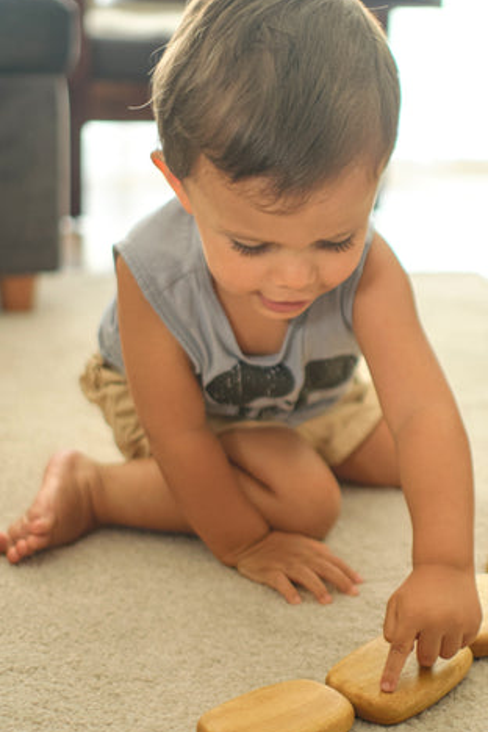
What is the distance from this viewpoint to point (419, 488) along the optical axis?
73 cm

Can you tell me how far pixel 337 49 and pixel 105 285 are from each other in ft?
4.39

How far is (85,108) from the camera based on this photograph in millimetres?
2448

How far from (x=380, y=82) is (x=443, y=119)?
3.50 meters

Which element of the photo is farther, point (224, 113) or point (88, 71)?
point (88, 71)

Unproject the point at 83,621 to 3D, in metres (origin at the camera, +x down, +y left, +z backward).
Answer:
(0.19, 0.12, -0.77)

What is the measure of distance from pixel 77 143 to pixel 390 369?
1828mm

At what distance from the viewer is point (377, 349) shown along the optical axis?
2.67 ft

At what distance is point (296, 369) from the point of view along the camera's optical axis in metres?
0.89

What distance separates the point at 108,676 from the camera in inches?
27.6

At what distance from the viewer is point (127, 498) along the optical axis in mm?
931

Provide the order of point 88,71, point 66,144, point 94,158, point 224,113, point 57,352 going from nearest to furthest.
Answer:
point 224,113, point 57,352, point 66,144, point 88,71, point 94,158

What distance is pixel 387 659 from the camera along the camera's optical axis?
658 millimetres

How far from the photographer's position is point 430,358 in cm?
79

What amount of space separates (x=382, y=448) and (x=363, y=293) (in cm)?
26

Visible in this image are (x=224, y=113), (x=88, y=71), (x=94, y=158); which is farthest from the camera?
(x=94, y=158)

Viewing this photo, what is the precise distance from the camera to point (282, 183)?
0.63 metres

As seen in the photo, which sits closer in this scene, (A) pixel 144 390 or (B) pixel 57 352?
(A) pixel 144 390

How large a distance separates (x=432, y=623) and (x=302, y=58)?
0.35 m

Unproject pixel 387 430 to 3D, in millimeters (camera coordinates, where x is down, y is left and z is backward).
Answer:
(65, -144, -1052)

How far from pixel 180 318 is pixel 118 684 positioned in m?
0.30

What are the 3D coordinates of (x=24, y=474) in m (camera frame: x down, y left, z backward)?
(0.11, 0.22, -1.06)

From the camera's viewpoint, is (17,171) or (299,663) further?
(17,171)
